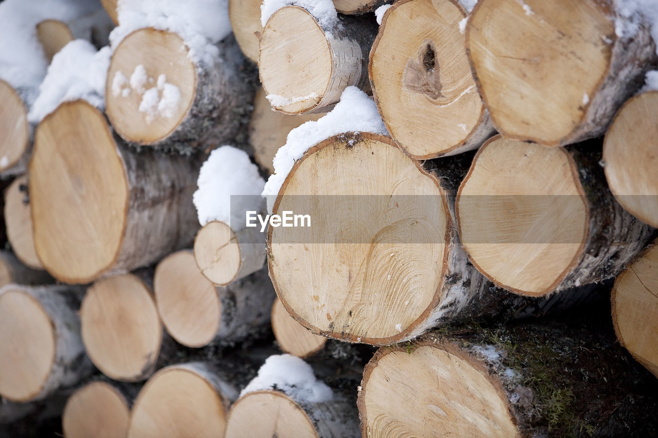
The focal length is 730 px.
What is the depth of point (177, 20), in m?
0.738
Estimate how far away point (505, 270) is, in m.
0.532
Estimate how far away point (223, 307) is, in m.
0.792
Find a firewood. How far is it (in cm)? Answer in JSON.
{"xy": [105, 198], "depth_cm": 79.7}
